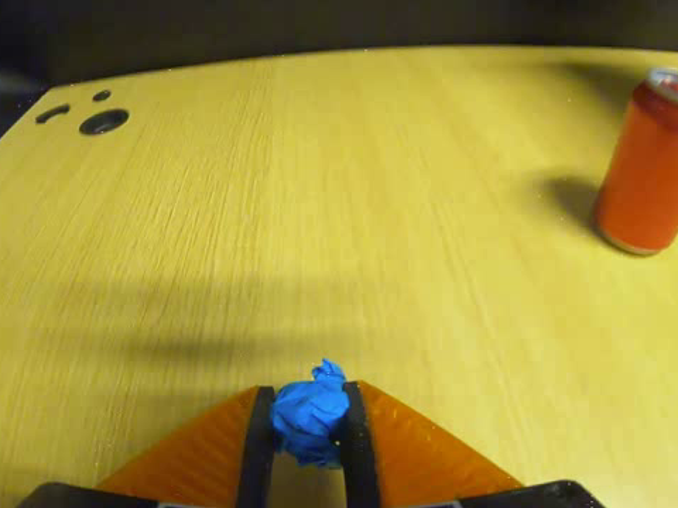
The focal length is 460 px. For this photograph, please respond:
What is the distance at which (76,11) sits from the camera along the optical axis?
14.24 inches

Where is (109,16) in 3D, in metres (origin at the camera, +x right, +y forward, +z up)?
(-0.246, 0.378, 0.287)

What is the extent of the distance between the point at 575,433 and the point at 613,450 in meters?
0.025

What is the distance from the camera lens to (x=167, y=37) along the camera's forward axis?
16.64 inches

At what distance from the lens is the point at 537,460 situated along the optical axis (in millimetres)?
172

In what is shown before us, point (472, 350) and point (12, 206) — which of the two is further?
point (12, 206)

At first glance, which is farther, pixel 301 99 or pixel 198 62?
pixel 198 62

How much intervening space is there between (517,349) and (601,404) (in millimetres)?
58

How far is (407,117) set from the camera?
14.97 inches

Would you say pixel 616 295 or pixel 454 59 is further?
pixel 454 59

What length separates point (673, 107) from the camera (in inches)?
6.87

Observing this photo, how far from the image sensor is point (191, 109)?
40.7 centimetres

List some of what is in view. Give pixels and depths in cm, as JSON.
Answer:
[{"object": "crumpled paper", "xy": [311, 412], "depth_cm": 13.2}, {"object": "desktop", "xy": [295, 237], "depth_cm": 27.9}]

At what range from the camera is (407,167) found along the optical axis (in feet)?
1.080

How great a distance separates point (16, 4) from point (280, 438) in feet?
1.750

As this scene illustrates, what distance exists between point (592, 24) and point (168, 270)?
0.567m

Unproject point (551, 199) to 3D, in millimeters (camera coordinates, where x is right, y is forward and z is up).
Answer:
(153, 298, 40)

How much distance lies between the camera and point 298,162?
0.336 metres
